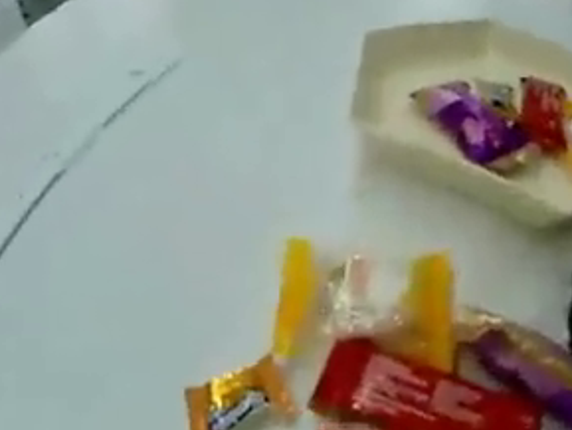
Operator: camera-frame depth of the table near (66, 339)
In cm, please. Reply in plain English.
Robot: The range from the camera to the table near (66, 339) is 18.7cm.
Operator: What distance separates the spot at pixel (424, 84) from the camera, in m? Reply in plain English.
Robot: The range from the camera to the spot at pixel (424, 84) is 0.277m.
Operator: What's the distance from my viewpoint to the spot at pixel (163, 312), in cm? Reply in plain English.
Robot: The distance between the lens and the spot at pixel (163, 312) is 18.8cm.
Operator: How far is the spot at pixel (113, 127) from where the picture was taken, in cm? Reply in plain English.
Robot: The spot at pixel (113, 127) has a depth from the camera of 31.2cm.
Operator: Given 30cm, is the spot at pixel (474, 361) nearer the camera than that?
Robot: Yes.
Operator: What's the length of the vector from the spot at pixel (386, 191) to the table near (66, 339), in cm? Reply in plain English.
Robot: Between the spot at pixel (386, 191) and the table near (66, 339), the distance is 18.3cm.
